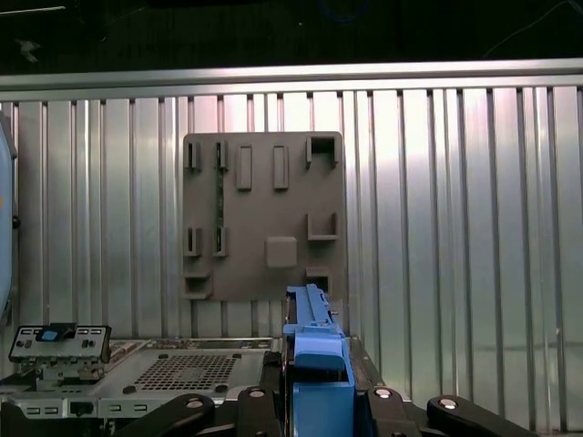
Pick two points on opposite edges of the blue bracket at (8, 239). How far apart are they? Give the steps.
Real span ≈ 22.7 cm
Endpoints: (8, 125), (8, 302)
Span in the image = 302 − 125 = 177 px
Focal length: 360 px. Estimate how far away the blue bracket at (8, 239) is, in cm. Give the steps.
Depth = focal length × real span ÷ span in the image = 360 × 22.7 ÷ 177 = 46.2 cm
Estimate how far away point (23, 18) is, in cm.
115.0
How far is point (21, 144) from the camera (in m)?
0.479
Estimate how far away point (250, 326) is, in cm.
47.1
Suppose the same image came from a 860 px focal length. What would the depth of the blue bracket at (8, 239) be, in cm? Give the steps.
Depth = focal length × real span ÷ span in the image = 860 × 22.7 ÷ 177 = 110.3 cm
